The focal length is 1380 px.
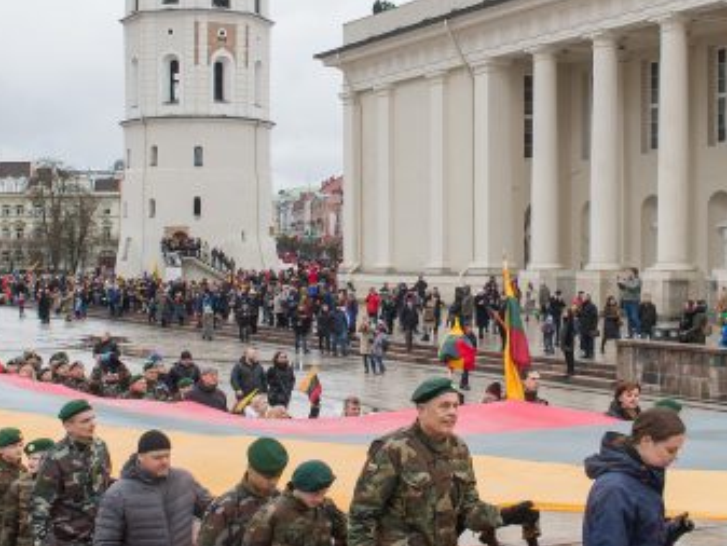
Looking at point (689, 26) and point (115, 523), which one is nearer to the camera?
point (115, 523)

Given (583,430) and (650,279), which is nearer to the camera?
(583,430)

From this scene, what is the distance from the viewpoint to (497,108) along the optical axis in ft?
155

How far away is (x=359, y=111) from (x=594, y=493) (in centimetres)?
5077

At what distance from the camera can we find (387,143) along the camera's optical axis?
5372cm

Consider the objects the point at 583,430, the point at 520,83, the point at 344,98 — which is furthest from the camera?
the point at 344,98

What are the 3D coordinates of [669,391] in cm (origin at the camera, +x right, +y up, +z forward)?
(564, -216, 2536)

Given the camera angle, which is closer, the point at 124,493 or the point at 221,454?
the point at 124,493

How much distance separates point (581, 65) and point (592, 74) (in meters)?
2.04

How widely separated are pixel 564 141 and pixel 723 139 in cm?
773

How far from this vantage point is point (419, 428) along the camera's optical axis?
22.7 ft

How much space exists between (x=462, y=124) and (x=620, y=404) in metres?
38.4

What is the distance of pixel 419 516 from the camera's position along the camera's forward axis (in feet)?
22.2

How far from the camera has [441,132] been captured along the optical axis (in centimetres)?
4938

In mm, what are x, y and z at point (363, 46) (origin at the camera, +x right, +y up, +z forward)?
(10, 9009, 54211)

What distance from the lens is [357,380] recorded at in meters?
31.7

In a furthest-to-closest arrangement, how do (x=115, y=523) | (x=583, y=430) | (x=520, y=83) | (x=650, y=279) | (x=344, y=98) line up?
(x=344, y=98), (x=520, y=83), (x=650, y=279), (x=583, y=430), (x=115, y=523)

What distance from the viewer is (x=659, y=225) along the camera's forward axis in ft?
128

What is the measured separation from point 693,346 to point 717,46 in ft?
58.0

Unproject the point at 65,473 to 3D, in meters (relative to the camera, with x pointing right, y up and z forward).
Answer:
(-1.83, -1.22, 8.84)

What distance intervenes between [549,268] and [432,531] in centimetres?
3778

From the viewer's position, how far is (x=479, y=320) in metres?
37.7

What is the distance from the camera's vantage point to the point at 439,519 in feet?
22.3
